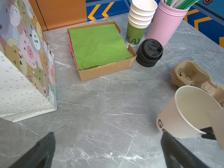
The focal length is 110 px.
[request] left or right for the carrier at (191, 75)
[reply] Right
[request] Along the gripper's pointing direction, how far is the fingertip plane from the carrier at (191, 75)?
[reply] 28.0 centimetres
